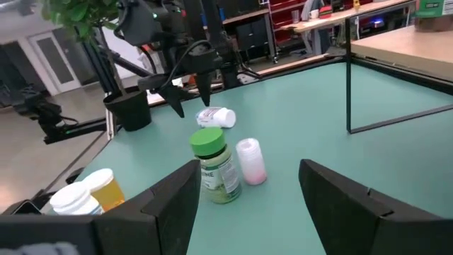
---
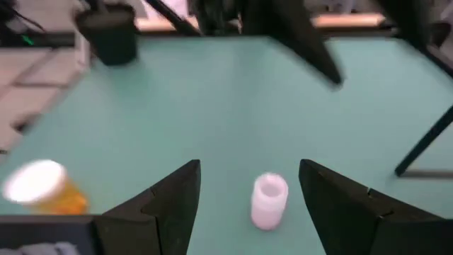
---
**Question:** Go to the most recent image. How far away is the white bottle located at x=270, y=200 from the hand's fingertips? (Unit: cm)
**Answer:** That's about 10.6 cm.

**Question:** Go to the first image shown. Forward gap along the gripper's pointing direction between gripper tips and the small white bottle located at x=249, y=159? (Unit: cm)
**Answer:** The small white bottle located at x=249, y=159: 17.8 cm.

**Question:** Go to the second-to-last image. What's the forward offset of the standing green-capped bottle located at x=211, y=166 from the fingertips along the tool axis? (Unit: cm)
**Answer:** 15.4 cm more.

